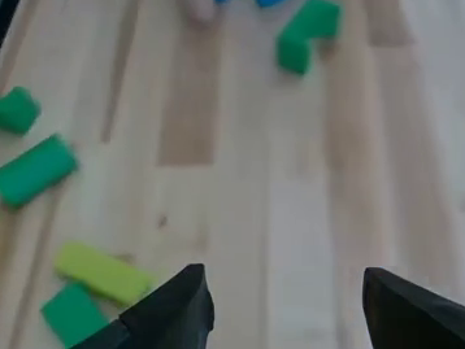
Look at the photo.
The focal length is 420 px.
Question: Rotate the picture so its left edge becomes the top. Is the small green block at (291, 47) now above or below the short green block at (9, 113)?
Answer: below

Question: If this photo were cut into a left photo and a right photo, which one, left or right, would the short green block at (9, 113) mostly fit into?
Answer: left

